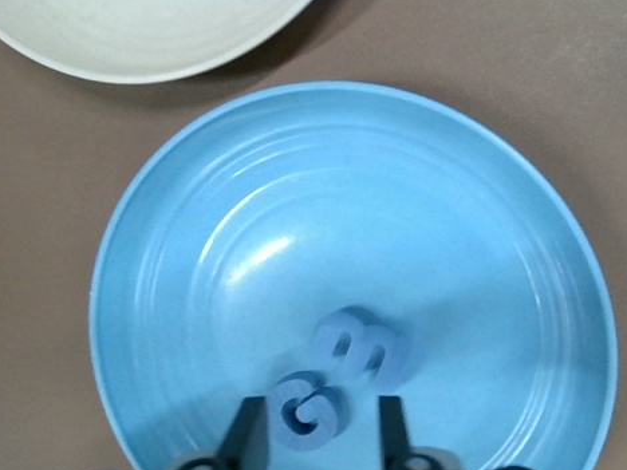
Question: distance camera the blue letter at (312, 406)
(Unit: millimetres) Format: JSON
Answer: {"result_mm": 208}

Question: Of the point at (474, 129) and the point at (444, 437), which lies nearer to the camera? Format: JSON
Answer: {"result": "point at (474, 129)"}

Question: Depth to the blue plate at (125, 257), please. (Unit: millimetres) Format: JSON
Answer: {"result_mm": 214}

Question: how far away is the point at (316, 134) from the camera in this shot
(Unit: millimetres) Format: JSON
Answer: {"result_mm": 195}

